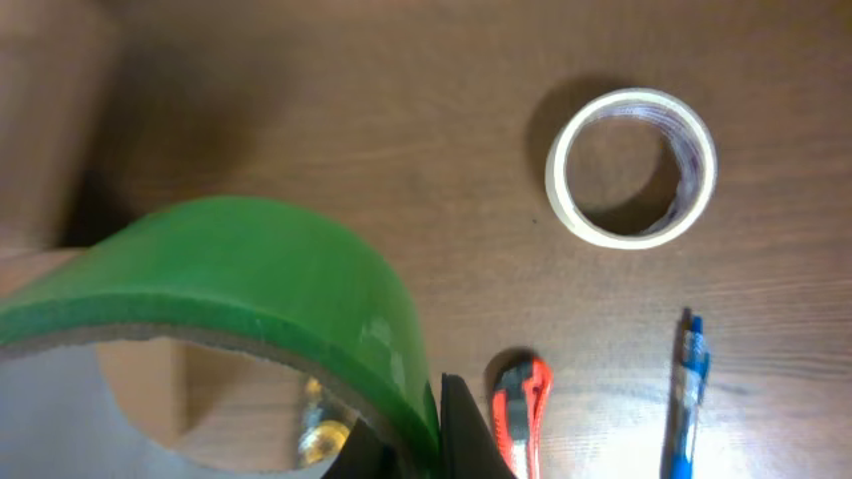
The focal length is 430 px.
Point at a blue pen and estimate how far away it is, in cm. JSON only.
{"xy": [694, 367], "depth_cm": 26.3}
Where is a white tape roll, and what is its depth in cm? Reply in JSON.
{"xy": [646, 105], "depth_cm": 25.2}
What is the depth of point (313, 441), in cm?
27.5
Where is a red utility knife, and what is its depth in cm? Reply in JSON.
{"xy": [522, 390], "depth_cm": 26.7}
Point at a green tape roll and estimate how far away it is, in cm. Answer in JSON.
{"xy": [234, 273], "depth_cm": 7.0}
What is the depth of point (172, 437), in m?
0.290
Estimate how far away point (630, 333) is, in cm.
27.3
